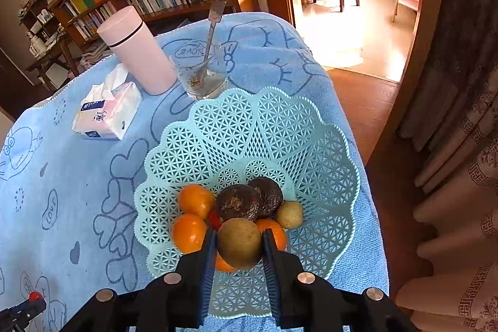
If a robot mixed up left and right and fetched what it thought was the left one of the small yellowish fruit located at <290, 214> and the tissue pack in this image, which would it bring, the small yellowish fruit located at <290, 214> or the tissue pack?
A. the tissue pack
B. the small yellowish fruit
B. the small yellowish fruit
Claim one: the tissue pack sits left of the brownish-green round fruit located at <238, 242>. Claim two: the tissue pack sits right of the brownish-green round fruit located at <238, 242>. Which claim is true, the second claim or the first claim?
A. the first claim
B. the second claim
A. the first claim
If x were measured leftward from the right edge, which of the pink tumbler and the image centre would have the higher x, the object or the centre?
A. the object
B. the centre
A. the object
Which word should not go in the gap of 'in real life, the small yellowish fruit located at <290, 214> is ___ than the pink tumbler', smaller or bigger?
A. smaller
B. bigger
B. bigger
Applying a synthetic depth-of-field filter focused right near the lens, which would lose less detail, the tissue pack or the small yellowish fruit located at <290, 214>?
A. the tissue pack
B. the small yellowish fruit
B. the small yellowish fruit
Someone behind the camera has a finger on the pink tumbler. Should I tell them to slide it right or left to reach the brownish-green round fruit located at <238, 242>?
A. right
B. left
A. right
